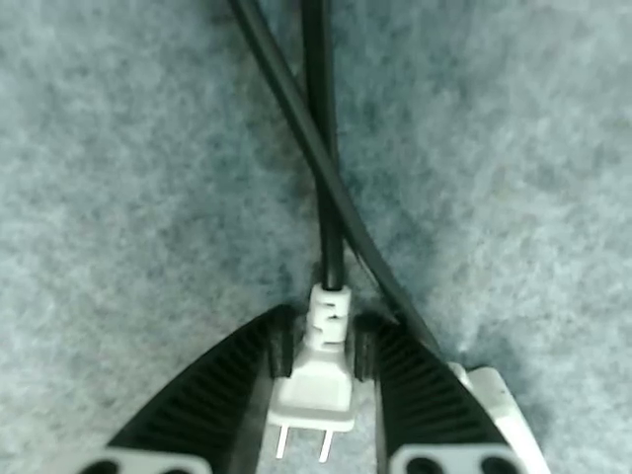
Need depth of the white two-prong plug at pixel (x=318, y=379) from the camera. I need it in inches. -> 4.2 in
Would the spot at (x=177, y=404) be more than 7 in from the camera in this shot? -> no
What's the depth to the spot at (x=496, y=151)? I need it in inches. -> 3.6 in
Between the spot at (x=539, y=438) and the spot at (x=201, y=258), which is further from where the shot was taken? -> the spot at (x=539, y=438)
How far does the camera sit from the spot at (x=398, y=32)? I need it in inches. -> 3.2 in
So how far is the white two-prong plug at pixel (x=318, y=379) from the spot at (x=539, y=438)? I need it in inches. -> 2.8 in
